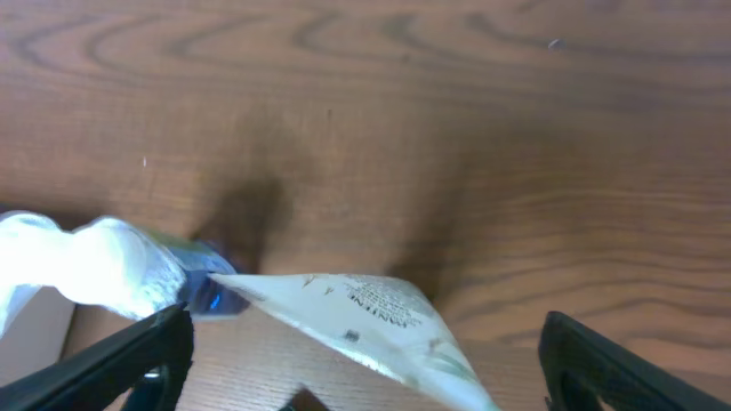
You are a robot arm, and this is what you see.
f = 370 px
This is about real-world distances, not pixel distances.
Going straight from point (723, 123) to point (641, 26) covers 10.1 centimetres.
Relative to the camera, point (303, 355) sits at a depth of 28.4 centimetres.
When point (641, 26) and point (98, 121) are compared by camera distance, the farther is point (98, 121).
